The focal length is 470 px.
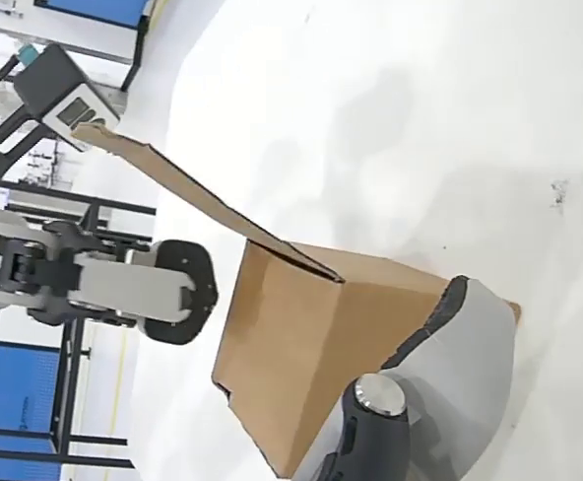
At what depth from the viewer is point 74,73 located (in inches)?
8.70

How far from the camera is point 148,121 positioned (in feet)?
11.502

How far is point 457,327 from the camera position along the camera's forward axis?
9.1 cm

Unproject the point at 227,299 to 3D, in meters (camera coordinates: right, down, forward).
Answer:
(-0.058, 0.054, 0.429)

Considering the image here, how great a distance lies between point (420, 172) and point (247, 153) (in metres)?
0.215

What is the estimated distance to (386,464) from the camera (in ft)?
0.252

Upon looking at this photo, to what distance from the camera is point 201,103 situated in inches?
23.07

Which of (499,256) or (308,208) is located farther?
(308,208)

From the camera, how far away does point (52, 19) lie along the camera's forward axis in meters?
3.705

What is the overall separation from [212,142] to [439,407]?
479 millimetres

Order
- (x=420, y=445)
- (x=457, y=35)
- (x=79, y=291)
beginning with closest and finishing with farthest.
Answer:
(x=420, y=445) < (x=79, y=291) < (x=457, y=35)

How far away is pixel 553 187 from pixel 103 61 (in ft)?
14.838

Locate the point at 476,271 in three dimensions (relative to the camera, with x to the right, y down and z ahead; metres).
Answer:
(0.075, 0.014, 0.223)

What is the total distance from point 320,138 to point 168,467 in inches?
14.48

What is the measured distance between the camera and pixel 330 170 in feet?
1.079

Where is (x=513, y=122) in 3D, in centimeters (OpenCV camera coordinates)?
(8.8, -4.7, 22.0)

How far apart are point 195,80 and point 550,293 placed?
0.535 metres

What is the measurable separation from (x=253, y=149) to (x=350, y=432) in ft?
1.222

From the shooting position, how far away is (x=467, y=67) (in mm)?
245

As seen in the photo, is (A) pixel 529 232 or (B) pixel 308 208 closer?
(A) pixel 529 232

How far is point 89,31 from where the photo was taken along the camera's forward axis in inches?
153.09

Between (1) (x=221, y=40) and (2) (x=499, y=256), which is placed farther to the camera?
(1) (x=221, y=40)

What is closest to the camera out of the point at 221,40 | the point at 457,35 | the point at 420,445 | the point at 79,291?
the point at 420,445
